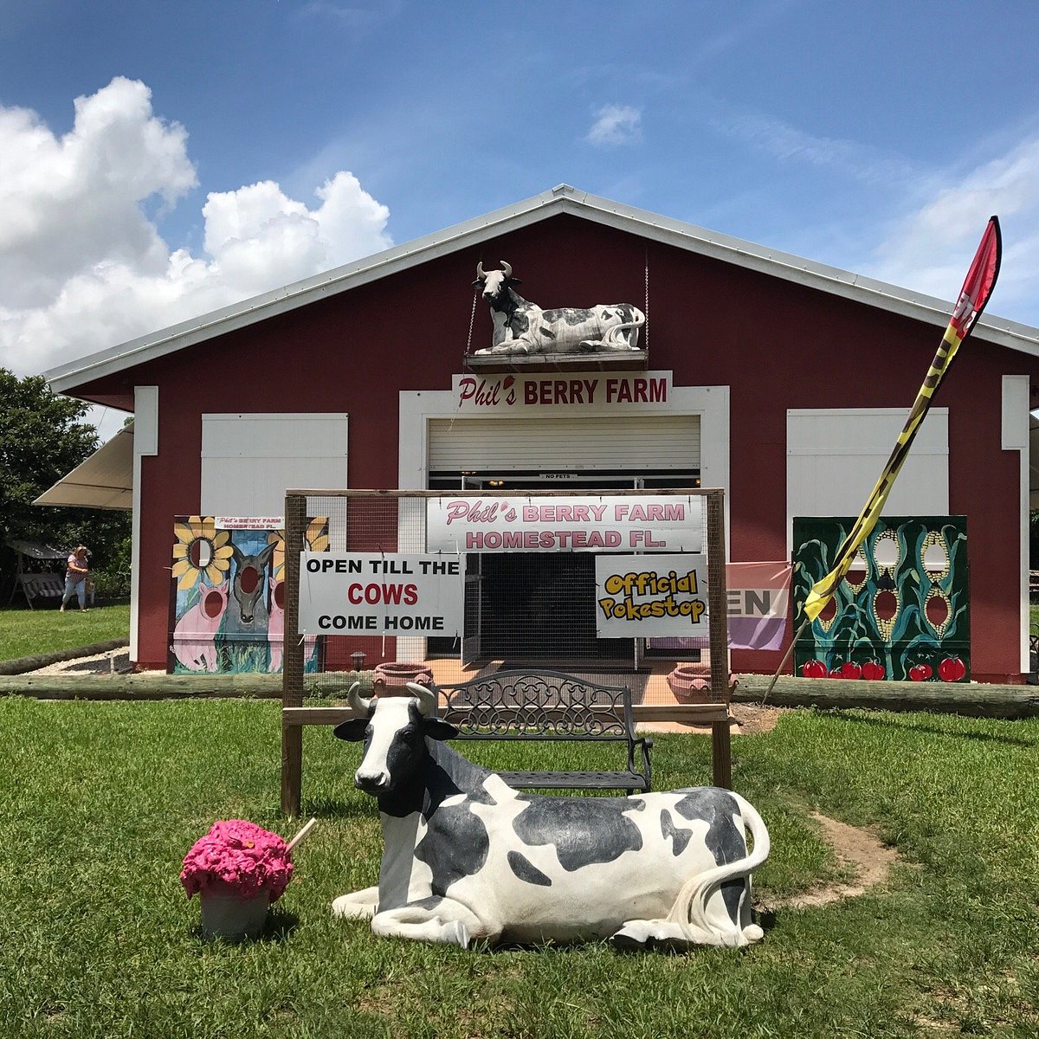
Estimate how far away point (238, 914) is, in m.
4.215
